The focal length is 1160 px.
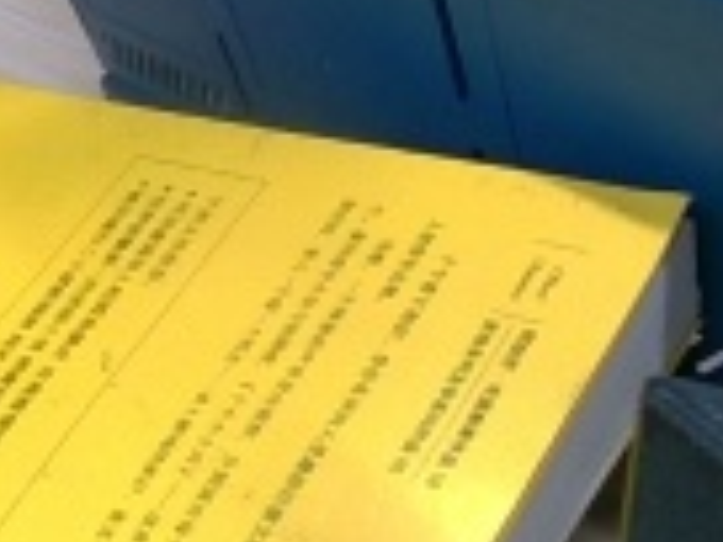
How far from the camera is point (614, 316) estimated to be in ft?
0.553

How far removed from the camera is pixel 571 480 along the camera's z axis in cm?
16.7

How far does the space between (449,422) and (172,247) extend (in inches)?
2.62

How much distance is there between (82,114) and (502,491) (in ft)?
0.429

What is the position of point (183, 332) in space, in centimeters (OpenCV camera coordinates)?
(-3.0, 1.0, 19.1)

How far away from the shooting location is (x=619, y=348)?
0.557ft

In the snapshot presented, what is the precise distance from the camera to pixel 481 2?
0.187 m

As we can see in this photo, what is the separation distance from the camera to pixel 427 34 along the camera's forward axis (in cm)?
20.3

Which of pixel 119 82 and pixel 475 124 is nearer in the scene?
pixel 475 124

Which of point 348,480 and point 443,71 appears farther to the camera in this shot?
point 443,71

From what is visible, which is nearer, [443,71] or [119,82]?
[443,71]

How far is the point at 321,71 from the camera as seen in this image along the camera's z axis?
0.242 meters

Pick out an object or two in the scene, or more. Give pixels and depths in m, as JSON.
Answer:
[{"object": "yellow cover", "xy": [119, 438], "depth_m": 0.179}]

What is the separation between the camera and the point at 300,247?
0.196 metres

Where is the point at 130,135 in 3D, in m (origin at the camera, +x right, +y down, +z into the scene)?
(-0.047, -0.027, 0.231)

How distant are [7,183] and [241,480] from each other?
0.099 m

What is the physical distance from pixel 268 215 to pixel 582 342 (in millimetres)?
62

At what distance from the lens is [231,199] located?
21.0 cm
